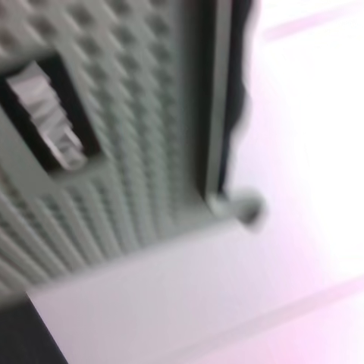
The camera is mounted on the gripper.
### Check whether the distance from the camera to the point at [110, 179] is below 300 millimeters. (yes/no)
yes

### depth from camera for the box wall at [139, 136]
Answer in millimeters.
177 millimeters

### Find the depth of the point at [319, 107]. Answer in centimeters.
48.5 centimeters

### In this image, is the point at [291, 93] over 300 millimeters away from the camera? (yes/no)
yes

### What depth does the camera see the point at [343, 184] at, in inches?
21.8 inches

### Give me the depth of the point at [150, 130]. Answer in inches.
7.0 inches

